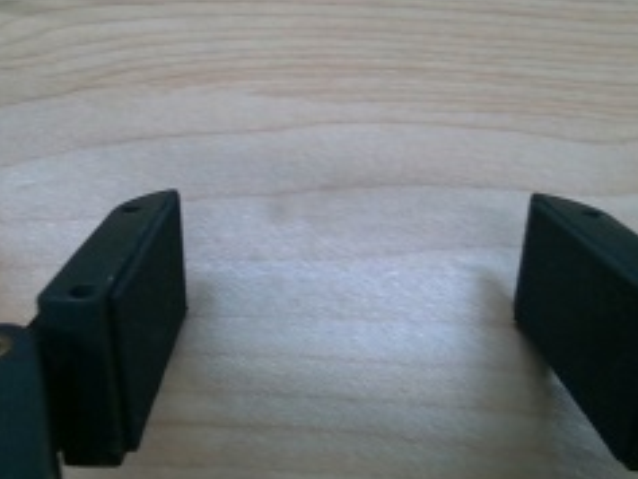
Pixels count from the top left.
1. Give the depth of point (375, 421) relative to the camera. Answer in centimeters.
10.0 centimeters.
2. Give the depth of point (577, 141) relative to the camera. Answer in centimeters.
12.5 centimeters.
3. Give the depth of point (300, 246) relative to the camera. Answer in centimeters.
11.3 centimeters.
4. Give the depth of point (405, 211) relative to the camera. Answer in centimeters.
11.7 centimeters.
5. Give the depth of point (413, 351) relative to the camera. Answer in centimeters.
10.5 centimeters.
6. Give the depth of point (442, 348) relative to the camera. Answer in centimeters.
10.5 centimeters.
